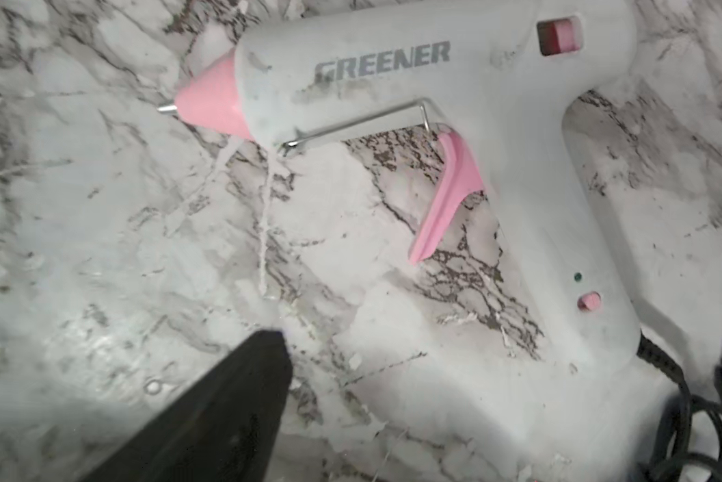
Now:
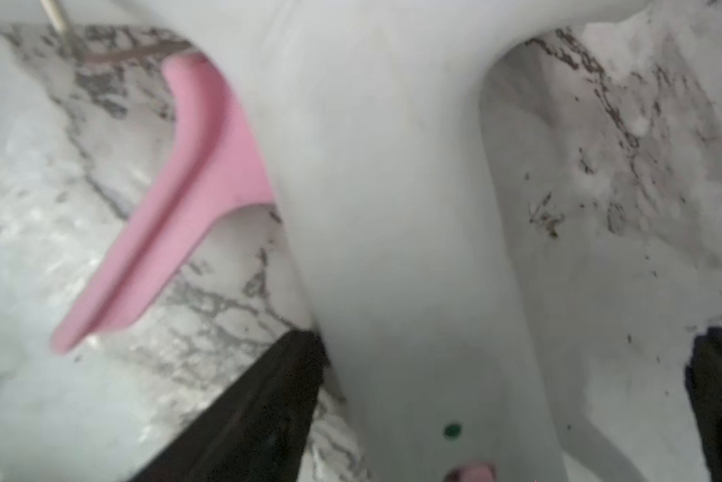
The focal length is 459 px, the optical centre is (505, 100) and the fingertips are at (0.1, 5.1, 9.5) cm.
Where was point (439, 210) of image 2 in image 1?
[556, 175]
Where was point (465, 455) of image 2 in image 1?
[585, 289]
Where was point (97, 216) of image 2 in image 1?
[389, 219]
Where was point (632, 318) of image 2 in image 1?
[654, 234]
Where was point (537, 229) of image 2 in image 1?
[594, 192]
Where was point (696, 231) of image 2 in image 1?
[678, 180]
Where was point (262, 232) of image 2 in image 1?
[462, 216]
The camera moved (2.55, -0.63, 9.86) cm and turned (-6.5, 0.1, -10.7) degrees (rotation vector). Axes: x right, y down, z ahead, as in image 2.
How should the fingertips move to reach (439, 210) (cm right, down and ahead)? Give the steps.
In image 1: (556, 175)
Lens distortion: small
Corrected for the turn = (556, 175) rotated by (6.5, -0.1, 10.7) degrees = (545, 131)
Shift in x = 545 − 439 = 106 px
Pixels from centre = 545 − 505 = 40 px
Depth = (focal length × move right − pixels from centre × move ahead) / shift = (459 × 2.55 − 40 × 9.86) / 106 = (1170.45 − 394.4) / 106 = 776.05 / 106 = 7.3 cm
Right of the camera ≈ -1.1 cm
Down from the camera ≈ 1.6 cm
Offset = (right, down, depth) − fingertips = (-1.1, 1.6, 7.3) − (0.1, 5.1, 9.5) = (-1.2, -3.5, -2.2) cm
Would closing now pinch that exact spot? no
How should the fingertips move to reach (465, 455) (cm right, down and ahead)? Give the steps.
In image 1: (585, 289)
Lens distortion: small
Corrected for the turn = (585, 289) rotated by (6.5, -0.1, 10.7) degrees = (551, 242)
Shift in y = 242 − 455 = -213 px
Pixels from centre = 242 − 100 = 142 px
Depth = (focal length × move down − pixels from centre × move ahead) / shift = (459 × (-0.63) − 142 × 9.86) / (-213) = (-289.17 − 1400.12) / (-213) = -1689.29 / (-213) = 7.9 cm
Right of the camera ≈ -0.7 cm
Down from the camera ≈ 5.7 cm
Offset = (right, down, depth) − fingertips = (-0.7, 5.7, 7.9) − (0.1, 5.1, 9.5) = (-0.8, 0.6, -1.6) cm
Would closing now pinch that exact spot? yes
